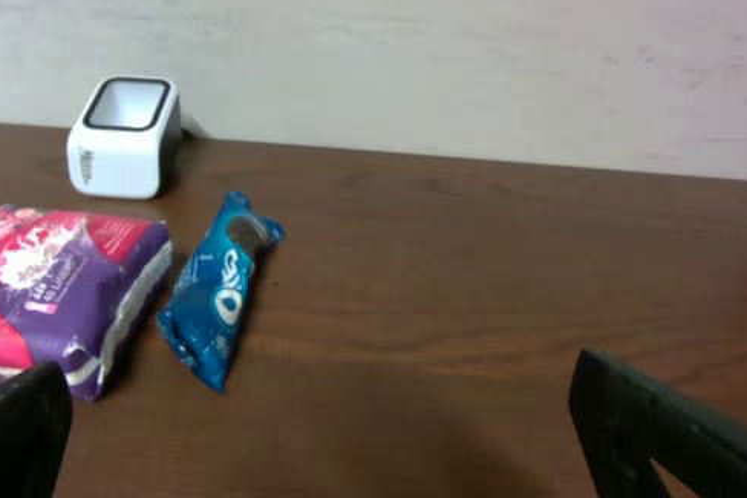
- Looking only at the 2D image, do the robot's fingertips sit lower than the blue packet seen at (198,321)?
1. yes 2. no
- 1
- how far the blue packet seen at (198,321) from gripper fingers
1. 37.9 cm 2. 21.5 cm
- 2
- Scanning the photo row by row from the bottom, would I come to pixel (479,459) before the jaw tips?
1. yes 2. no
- 1
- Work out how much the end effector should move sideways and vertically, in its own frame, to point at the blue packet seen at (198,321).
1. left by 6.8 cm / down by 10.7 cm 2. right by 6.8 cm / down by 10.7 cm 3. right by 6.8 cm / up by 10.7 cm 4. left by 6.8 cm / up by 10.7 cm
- 1
